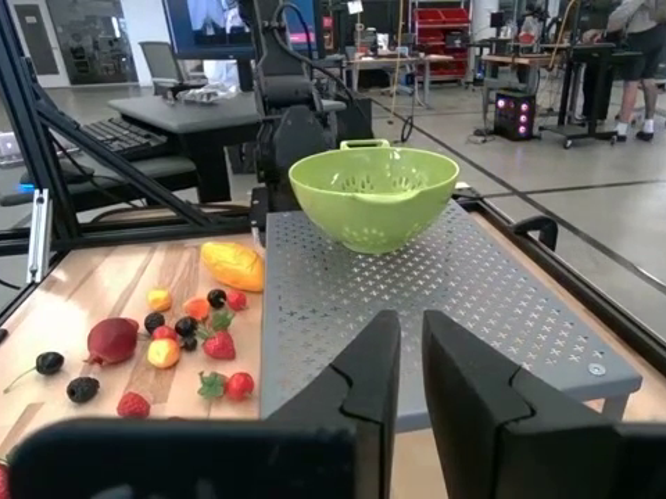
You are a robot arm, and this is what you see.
What is the distance between the camera and the spot at pixel <573, 167>, in metres?
Answer:
Looks like 3.945 m.
Based on this photo, what's the distance between the spot at pixel <662, 168> and the spot at pixel <461, 462>, in metres?
Answer:
They're about 4.789 m apart.
Work out how far the spot at pixel <661, 361> is from the spot at pixel <573, 167>. (Unit: metres)
Answer:
approx 4.065 m
Estimate the distance between the camera and the spot at pixel <550, 193>. (Unit: metres)
Answer:
Roughly 3.395 m.
In this picture, how far from the camera is the spot at pixel <661, 361>, in metres?
Answer:
It's 0.440 m away.
